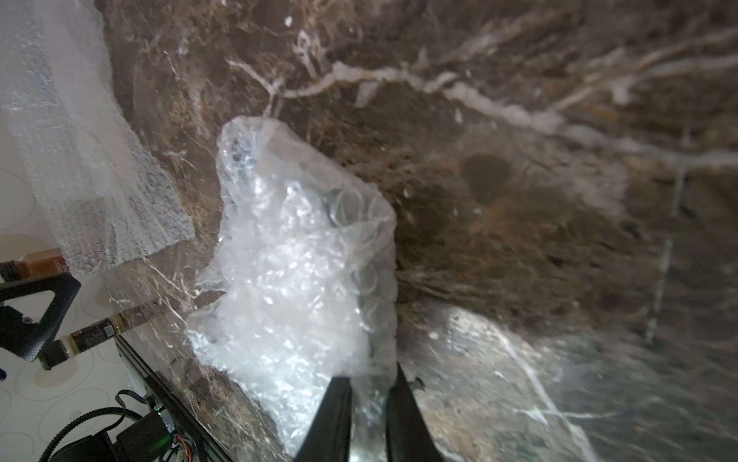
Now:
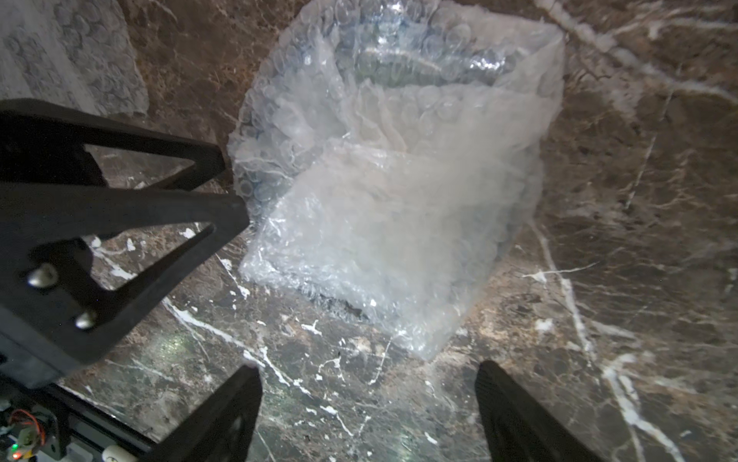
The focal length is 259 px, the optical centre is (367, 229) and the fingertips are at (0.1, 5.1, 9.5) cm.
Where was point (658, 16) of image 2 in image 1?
[622, 71]
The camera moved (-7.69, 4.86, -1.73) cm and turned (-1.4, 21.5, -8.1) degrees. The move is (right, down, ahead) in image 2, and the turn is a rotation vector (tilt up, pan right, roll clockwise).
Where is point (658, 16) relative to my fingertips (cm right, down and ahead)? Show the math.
Match in image 1: (622, 71)
Lens distortion: small
With the camera's turn undone = (622, 71) rotated by (1.4, -21.5, 8.1) degrees = (493, 124)
Shift in x = 493 - 658 = -165 px
Pixels from centre = 493 - 367 = 126 px
Depth = (focal length * move right - pixels from centre * move ahead) / shift = (259 * (-7.69) - 126 * (-1.73)) / (-165) = (-1991.71 - (-217.98)) / (-165) = -1773.73 / (-165) = 10.7 cm
Right of the camera ≈ 12.1 cm
Down from the camera ≈ -8.2 cm
Offset = (right, down, depth) - fingertips = (12.1, -8.2, 10.7) - (0.1, 5.1, 9.5) = (12.0, -13.3, 1.2) cm
Between the fingers? no
